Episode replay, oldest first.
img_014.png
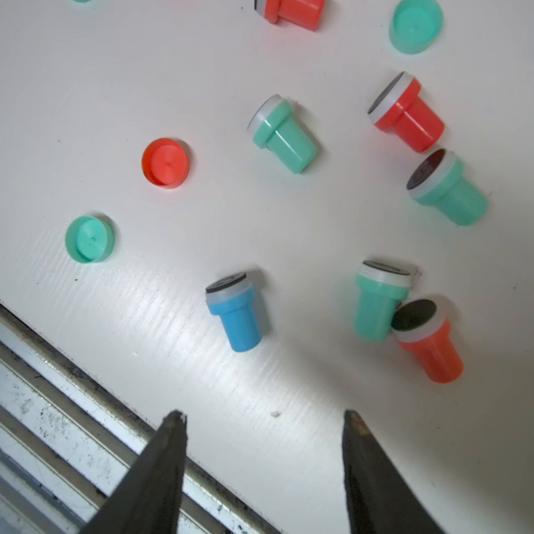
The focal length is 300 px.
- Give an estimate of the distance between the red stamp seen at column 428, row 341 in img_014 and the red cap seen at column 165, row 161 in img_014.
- 17.2 centimetres
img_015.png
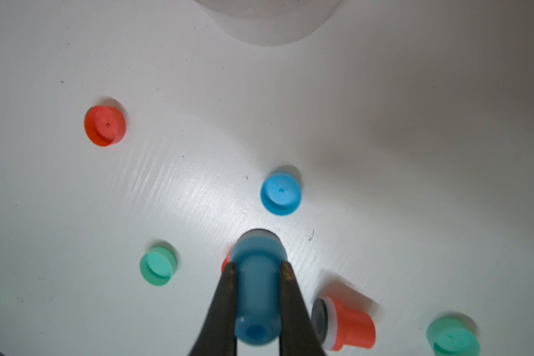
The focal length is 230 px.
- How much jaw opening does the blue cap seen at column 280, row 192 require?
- 2.6 centimetres
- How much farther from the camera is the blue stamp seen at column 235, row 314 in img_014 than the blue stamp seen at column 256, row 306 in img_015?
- 8.8 centimetres
